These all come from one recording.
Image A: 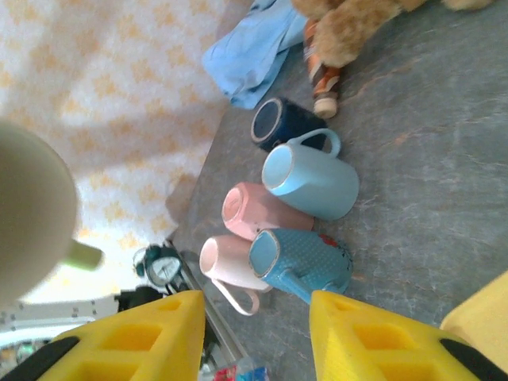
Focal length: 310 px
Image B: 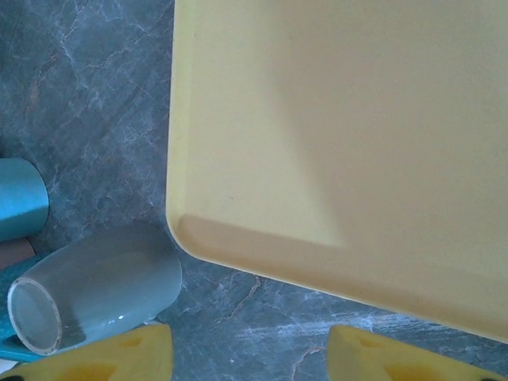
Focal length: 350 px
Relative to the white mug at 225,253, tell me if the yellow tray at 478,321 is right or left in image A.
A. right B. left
A. right
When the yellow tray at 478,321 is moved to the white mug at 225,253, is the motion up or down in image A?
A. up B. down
A. up
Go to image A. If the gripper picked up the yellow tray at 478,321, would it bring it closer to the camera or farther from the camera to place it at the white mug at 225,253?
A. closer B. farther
B. farther
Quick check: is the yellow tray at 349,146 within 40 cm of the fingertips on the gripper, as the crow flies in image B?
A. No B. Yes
B. Yes
